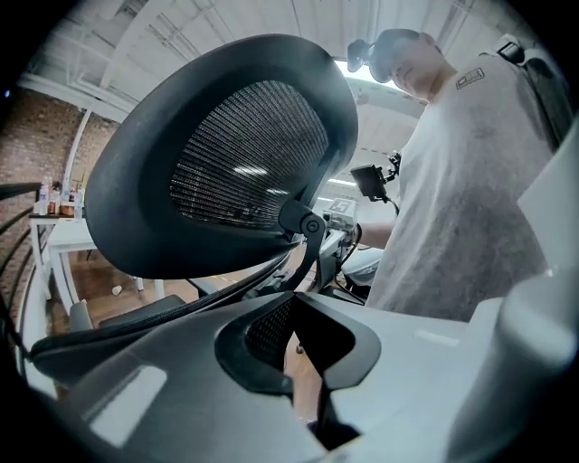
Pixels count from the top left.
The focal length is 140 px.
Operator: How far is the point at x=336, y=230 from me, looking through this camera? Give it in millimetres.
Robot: 351 mm
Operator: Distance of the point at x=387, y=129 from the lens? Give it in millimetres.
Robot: 1754 mm
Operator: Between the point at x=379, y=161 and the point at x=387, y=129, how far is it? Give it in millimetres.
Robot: 888 mm
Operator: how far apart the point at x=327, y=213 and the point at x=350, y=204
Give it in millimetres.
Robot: 71 mm
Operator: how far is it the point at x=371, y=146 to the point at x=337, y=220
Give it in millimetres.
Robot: 3131 mm
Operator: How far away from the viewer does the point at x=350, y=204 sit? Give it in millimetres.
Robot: 366 mm
